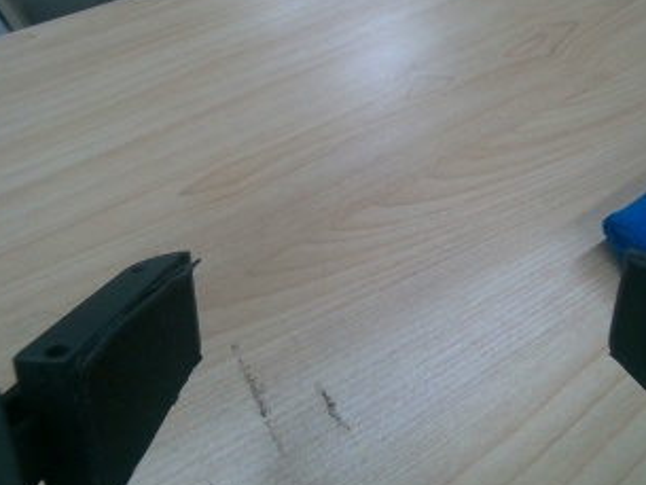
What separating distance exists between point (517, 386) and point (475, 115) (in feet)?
0.457

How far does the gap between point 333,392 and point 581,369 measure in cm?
8.9

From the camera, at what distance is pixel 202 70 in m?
0.266

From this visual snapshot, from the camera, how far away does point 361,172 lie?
217 mm

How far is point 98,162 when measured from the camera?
0.758 ft

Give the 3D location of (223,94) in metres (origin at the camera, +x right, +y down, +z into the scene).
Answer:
(-0.054, -0.081, 0.254)

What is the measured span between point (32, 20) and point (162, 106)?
148.0 centimetres

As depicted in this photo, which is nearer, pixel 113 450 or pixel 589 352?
pixel 113 450

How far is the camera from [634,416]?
14.8 centimetres

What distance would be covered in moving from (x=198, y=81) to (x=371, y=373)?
0.189 meters

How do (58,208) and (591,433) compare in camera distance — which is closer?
(591,433)

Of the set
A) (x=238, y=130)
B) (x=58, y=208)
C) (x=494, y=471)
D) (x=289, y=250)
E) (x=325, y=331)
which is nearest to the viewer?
(x=494, y=471)

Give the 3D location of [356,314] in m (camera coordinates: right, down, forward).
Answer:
(0.013, 0.028, 0.177)

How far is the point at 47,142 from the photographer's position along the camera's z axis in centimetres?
24.1

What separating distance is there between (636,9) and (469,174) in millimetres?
188

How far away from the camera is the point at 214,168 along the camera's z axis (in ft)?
0.733

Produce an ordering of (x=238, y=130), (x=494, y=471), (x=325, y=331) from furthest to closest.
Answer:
(x=238, y=130), (x=325, y=331), (x=494, y=471)

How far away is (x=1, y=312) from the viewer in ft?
0.616

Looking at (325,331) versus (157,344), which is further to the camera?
(325,331)

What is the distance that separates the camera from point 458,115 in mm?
234

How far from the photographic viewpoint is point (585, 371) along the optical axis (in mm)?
158

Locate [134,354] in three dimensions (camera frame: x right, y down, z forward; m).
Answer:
(-0.028, 0.017, 0.072)
